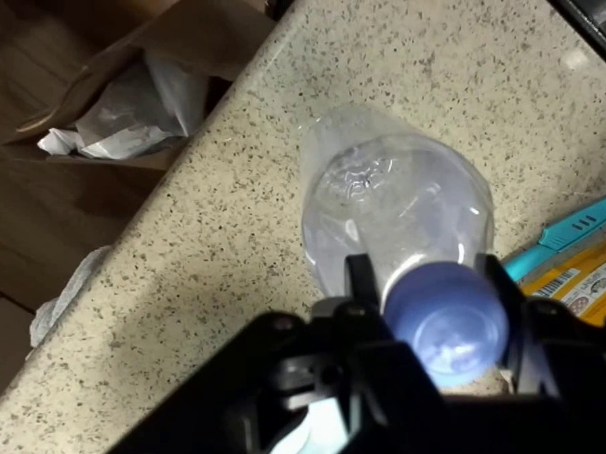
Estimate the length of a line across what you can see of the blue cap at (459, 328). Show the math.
Real span ≈ 3.5 cm
Edge pixels: (410, 271), (492, 367)
Apparent span = √((492 - 410)² + (367 - 271)²) = 126 px
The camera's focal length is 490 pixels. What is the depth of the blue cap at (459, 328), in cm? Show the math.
Depth = focal length × real span / apparent span = 490 × 3.5 / 126 = 13.6 cm
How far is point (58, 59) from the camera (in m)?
1.099
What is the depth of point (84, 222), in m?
1.167
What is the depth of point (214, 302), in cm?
40.8
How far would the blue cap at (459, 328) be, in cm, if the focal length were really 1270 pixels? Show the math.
Depth = focal length × real span / apparent span = 1270 × 3.5 / 126 = 35.3 cm
